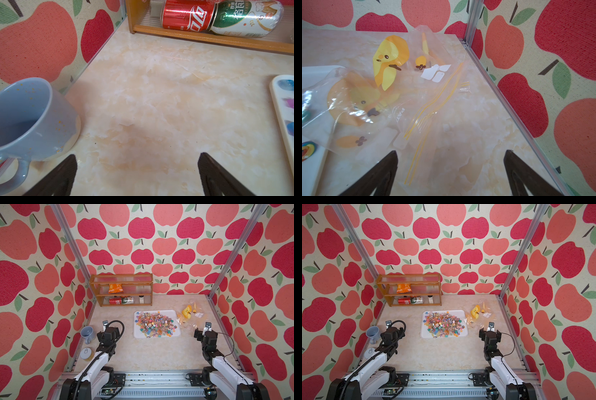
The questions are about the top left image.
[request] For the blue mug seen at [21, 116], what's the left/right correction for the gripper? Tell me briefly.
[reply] Maybe 0.175m left.
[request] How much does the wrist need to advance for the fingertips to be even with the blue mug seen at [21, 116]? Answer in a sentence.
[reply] That'd be 0.086m.
